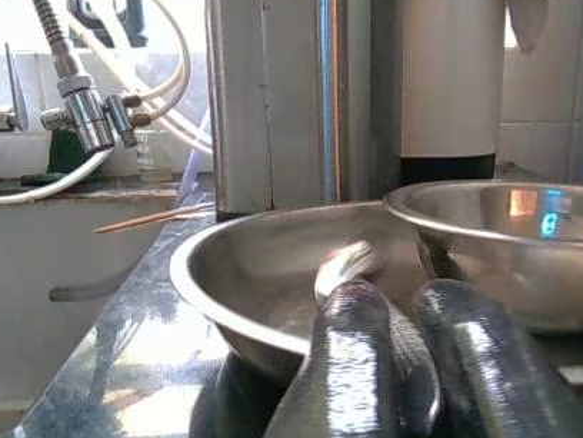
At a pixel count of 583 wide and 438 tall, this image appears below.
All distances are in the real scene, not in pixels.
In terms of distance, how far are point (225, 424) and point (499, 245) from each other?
0.10 metres

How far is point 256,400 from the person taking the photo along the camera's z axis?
169 millimetres

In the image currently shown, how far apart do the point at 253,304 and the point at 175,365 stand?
0.04m

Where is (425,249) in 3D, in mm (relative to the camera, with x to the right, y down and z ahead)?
(46, 10, 193)

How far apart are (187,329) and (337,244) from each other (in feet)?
0.29

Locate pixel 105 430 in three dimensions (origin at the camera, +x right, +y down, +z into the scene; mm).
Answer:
(-52, 59, 159)

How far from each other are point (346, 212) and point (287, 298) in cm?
7.5

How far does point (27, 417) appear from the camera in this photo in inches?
6.58

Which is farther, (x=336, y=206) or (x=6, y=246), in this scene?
(x=6, y=246)

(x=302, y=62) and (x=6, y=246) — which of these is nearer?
(x=302, y=62)

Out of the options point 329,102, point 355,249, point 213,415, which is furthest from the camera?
point 329,102

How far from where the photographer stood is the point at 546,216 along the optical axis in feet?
0.77

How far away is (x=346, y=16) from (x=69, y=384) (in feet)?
0.79

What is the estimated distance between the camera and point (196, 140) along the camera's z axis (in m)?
0.53

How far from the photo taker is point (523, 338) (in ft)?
0.23

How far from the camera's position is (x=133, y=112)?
455 mm

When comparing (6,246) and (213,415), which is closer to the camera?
(213,415)

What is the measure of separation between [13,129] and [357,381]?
0.59 metres

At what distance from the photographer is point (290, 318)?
216 millimetres

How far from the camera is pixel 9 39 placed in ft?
1.99

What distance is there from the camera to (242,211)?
14.57 inches

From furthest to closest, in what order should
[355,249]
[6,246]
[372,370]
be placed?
[6,246] > [355,249] > [372,370]

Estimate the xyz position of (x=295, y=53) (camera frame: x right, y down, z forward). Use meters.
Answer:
(0.003, -0.094, 0.334)
